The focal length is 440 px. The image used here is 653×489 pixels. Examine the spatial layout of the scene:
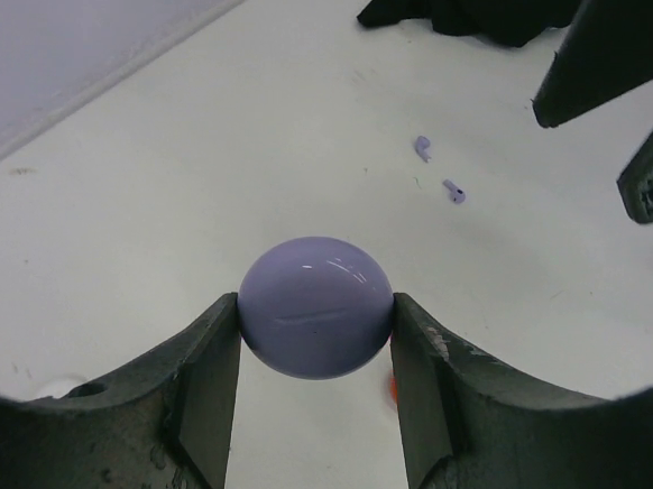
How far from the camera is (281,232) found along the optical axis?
453mm

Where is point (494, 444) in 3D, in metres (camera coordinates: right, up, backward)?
(0.024, -0.029, -0.062)

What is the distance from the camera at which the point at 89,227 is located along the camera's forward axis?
46.4 centimetres

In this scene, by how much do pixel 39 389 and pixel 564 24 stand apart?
2.348 feet

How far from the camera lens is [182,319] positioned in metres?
0.412

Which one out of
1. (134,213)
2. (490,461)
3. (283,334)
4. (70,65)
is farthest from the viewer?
(70,65)

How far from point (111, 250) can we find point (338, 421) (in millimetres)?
285

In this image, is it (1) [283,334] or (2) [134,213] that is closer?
(1) [283,334]

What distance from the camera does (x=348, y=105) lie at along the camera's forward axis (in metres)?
0.536

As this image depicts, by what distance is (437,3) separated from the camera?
558 millimetres

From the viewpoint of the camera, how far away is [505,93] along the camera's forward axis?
53.7 centimetres

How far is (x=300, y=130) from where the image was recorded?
0.519 metres

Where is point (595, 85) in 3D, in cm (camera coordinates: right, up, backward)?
(9.9, 5.9, -16.1)

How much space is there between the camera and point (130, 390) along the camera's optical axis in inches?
2.86

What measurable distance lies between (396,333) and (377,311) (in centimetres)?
1.5

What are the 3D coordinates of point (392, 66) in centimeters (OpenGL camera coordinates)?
(8.5, 23.1, -56.7)

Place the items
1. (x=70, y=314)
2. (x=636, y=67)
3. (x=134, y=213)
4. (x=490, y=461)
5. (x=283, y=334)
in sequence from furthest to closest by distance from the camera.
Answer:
(x=134, y=213), (x=70, y=314), (x=636, y=67), (x=283, y=334), (x=490, y=461)

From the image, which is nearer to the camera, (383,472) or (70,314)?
(383,472)

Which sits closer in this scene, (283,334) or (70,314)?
(283,334)

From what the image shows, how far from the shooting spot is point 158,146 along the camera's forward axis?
0.515 m

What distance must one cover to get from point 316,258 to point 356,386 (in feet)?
0.921

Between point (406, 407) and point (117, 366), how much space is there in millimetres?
349

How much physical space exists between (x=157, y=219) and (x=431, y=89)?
362 millimetres
